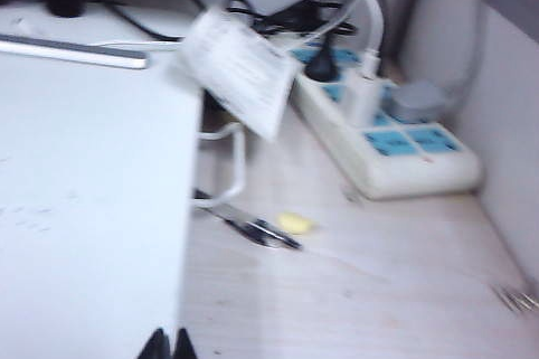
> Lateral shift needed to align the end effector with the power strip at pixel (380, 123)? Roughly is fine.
Right: 14cm.
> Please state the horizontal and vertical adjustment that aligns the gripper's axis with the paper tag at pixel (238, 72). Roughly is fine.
Right: 2cm, down: 10cm.
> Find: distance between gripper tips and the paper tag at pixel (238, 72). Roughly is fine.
Roughly 36cm.
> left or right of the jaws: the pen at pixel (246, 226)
Right.
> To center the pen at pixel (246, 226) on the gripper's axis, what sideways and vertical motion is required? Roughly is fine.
Right: 2cm, down: 16cm.
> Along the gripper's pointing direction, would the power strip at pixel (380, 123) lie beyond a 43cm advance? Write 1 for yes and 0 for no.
0
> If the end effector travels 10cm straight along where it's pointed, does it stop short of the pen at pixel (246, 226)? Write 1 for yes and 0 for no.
1
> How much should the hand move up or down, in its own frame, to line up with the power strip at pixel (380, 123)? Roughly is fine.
Down: 13cm.
